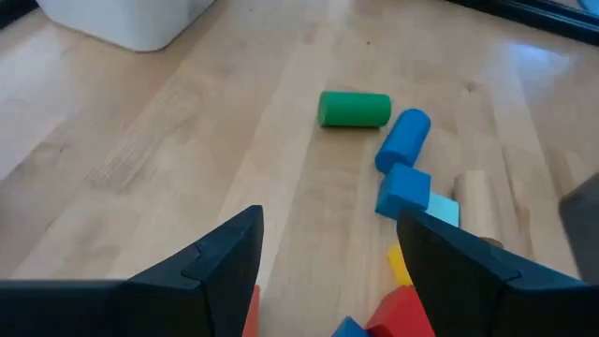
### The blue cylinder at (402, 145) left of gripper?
no

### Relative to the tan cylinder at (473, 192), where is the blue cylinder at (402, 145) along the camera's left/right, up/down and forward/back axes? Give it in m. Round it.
left by 0.05 m, up by 0.04 m and forward by 0.01 m

